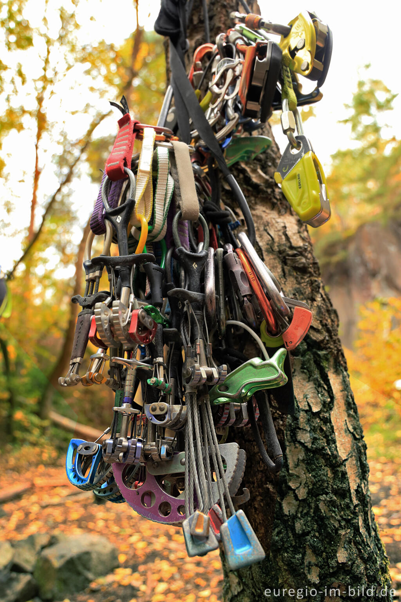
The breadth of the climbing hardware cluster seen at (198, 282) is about 23.8 centimeters.
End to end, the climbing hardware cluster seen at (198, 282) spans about 54.0 centimeters.
